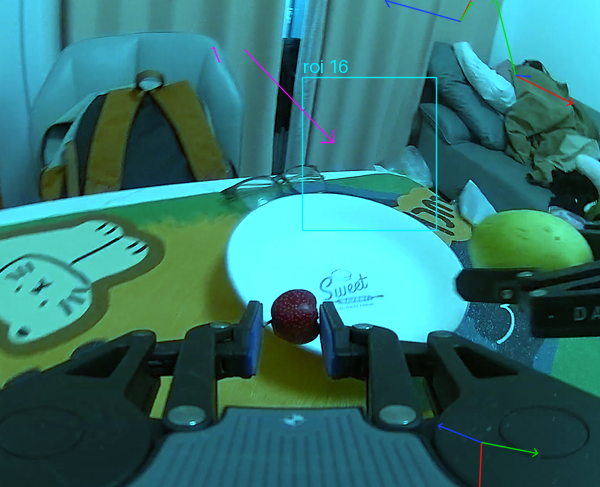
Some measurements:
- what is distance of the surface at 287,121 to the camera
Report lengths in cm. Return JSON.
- {"answer_cm": 167.5}
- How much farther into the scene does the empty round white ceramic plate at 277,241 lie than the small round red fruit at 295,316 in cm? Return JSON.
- {"answer_cm": 17.7}
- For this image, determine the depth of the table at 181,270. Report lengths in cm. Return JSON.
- {"answer_cm": 30.6}
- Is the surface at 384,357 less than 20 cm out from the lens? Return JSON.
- {"answer": true}
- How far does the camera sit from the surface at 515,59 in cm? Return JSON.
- {"answer_cm": 193.7}
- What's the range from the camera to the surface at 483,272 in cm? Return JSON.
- {"answer_cm": 16.6}
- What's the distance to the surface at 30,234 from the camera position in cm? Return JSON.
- {"answer_cm": 30.5}
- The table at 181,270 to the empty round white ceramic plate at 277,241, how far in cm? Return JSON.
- {"answer_cm": 9.1}
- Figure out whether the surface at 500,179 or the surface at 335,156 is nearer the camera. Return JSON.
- {"answer": "surface at 500,179"}
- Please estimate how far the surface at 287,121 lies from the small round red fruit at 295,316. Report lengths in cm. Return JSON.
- {"answer_cm": 165.0}
